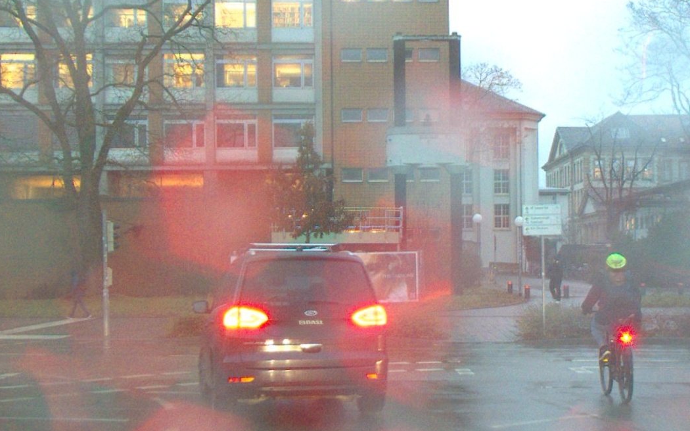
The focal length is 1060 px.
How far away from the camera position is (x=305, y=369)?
10.3 metres

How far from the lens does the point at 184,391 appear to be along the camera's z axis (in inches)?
396

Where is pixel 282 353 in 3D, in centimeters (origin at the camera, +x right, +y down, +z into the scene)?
(-61, 128, 1031)

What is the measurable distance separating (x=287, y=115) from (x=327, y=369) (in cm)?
5770

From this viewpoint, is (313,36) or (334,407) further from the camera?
(313,36)

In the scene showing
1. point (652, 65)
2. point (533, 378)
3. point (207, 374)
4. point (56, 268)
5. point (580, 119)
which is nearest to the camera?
point (207, 374)

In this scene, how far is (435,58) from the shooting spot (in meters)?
67.3

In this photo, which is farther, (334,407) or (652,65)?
(652,65)

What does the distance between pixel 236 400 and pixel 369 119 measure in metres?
57.6

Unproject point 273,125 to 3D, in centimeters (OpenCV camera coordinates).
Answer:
(-448, -537, 6746)

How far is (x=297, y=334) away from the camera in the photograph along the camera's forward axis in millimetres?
10327

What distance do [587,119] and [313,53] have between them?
17.6m

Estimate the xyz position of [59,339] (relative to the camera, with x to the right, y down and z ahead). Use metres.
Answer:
(-8.16, 3.39, 30.79)

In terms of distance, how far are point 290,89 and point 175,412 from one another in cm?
5818

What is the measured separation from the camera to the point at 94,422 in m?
11.4

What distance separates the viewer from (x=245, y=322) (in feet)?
33.9

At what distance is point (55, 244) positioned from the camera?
178 ft

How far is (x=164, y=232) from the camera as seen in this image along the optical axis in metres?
53.8

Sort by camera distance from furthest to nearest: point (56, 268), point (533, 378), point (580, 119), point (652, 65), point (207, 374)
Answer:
point (580, 119) → point (652, 65) → point (56, 268) → point (533, 378) → point (207, 374)

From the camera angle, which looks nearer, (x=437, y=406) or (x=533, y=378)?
(x=437, y=406)

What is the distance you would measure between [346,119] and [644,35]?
68.3 ft

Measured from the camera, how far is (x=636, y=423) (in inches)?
465

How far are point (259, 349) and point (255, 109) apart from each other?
190 ft
